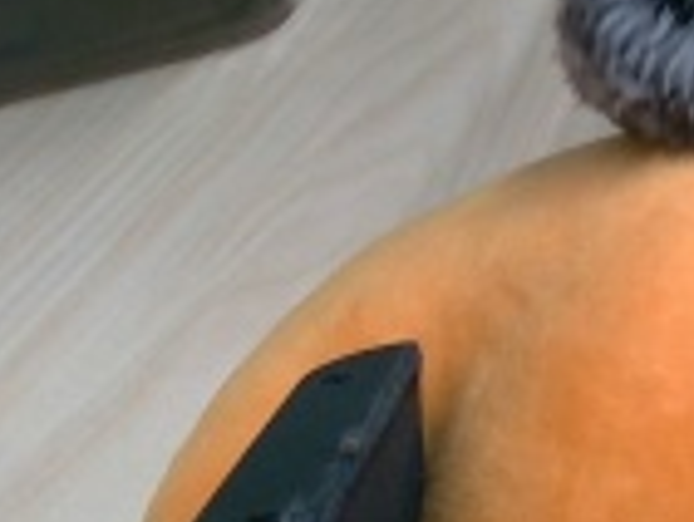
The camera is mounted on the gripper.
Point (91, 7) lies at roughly 12.5 in from the camera.
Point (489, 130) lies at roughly 11.1 in from the camera.
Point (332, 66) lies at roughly 12.5 in from the camera.
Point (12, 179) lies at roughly 11.8 in from the camera.
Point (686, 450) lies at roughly 3.0 in from the camera.
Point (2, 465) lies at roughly 8.9 in from the camera.
